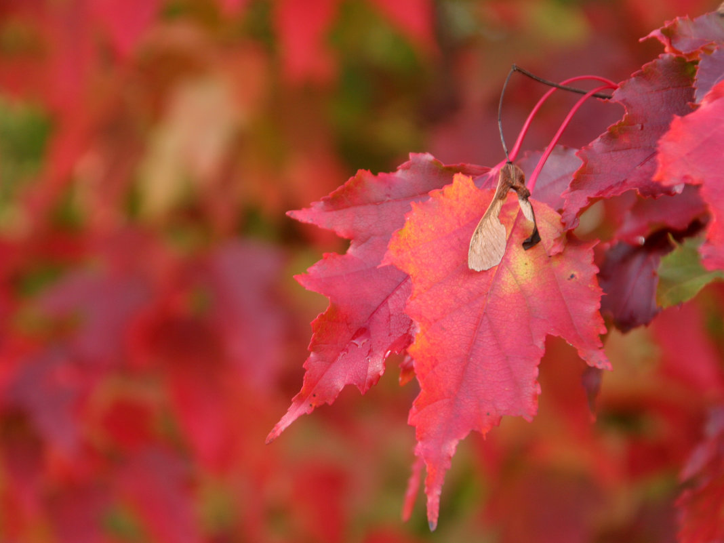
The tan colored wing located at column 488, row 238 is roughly 0.7 centimetres across.
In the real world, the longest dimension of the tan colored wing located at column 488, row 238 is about 1.9 centimetres.
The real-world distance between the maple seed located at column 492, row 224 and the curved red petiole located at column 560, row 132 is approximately 3.0 centimetres.
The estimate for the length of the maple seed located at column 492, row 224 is 2.3 centimetres.
